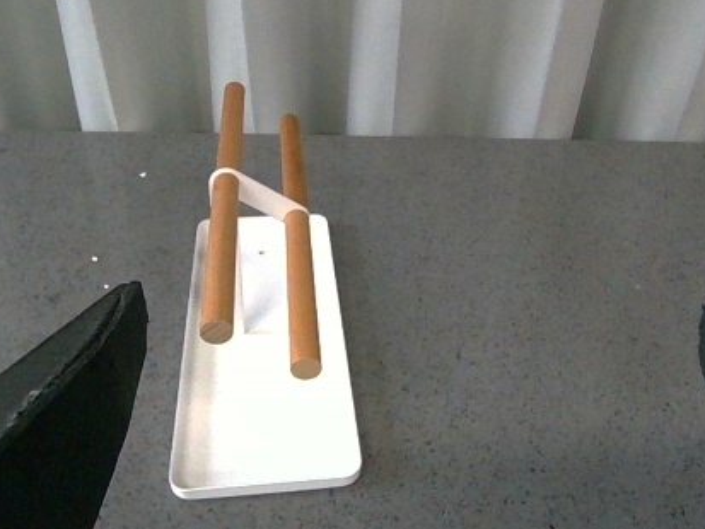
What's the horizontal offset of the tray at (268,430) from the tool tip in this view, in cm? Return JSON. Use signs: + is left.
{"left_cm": 6.0}
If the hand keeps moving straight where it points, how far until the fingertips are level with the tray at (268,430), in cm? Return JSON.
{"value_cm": 19.9}
